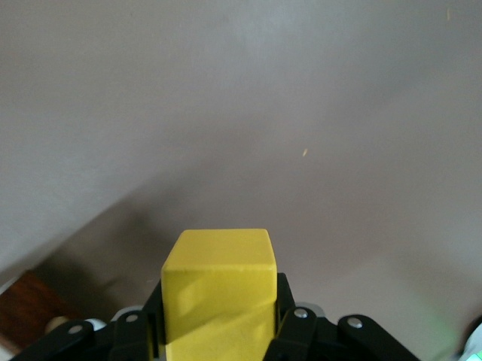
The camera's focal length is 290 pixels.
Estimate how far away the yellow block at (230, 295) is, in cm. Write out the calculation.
Actual span ≈ 4.7 cm
Edge pixels: (163, 295), (276, 295)
Span in the image = 276 - 163 = 113 px
Distance from the camera = focal length × actual span / span in the image = 290 × 4.7 / 113 = 12.1 cm
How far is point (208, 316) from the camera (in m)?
0.120
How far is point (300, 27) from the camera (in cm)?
35.3
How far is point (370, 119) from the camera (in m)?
0.392
